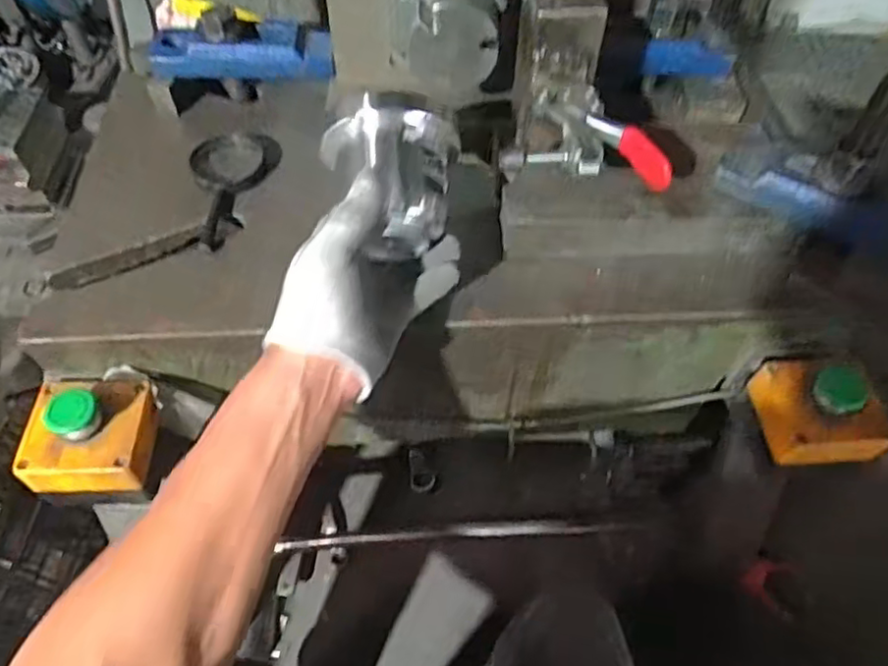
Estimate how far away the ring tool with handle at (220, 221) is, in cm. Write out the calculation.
Opposite edges: (38, 296), (242, 132)
Physical span ≈ 21.5 cm
Apparent span = √((242 - 38)² + (296 - 132)²) = 262 px
Focal length ≈ 630 px
Depth = focal length × physical span / apparent span = 630 × 21.5 / 262 = 51.7 cm
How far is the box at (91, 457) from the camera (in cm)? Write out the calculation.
Opposite edges: (19, 441), (155, 440)
Physical span ≈ 9.7 cm
Apparent span = √((155 - 19)² + (441 - 440)²) = 136 px
Depth = focal length × physical span / apparent span = 630 × 9.7 / 136 = 44.9 cm
